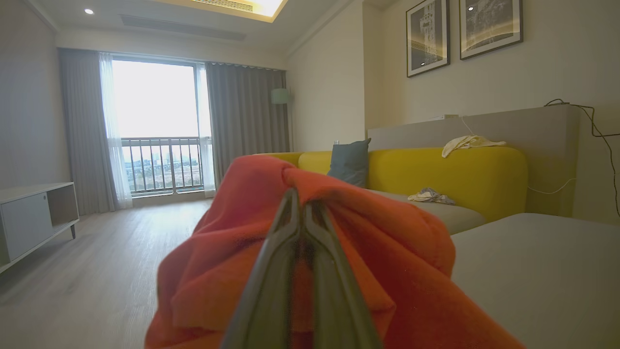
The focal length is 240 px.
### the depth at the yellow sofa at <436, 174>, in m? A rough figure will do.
1.41 m

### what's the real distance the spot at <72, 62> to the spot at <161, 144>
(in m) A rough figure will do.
1.24 m

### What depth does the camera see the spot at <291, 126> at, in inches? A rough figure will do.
146 in

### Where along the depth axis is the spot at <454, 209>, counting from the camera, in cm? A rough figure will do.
117 cm

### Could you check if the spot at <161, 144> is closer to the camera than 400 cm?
yes

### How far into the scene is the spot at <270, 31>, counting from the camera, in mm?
2971 mm

